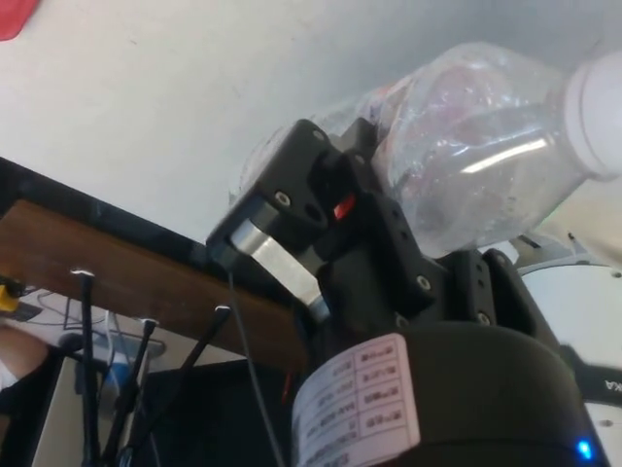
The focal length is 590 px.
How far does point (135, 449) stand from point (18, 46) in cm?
75.2

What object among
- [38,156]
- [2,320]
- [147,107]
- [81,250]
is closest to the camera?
[147,107]

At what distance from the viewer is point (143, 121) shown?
54.4 cm

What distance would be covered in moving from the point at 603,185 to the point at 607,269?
127 millimetres

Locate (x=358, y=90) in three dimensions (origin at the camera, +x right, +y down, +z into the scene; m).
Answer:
(0.035, -0.119, 0.460)

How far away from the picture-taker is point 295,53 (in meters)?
0.434

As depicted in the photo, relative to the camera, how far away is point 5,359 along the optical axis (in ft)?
5.561

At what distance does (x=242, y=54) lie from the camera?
0.444 metres

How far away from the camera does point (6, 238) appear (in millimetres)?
980

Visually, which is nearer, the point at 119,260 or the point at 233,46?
the point at 233,46

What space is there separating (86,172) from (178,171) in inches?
4.42

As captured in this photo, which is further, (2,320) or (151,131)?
(2,320)

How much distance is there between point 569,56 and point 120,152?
419 mm

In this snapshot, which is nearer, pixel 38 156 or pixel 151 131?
pixel 151 131

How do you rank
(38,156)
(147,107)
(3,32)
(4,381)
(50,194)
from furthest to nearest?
(4,381)
(50,194)
(38,156)
(147,107)
(3,32)

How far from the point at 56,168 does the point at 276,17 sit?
0.362 m

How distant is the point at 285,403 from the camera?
159.3 cm

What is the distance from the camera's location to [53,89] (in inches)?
20.52

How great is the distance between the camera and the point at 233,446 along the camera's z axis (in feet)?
5.345

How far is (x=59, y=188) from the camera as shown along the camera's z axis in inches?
32.50

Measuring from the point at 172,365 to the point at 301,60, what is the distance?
151.8cm

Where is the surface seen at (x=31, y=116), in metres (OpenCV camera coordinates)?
(-0.267, -0.121, 0.566)

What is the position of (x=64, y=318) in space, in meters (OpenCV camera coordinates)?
(-0.623, 0.187, 1.495)
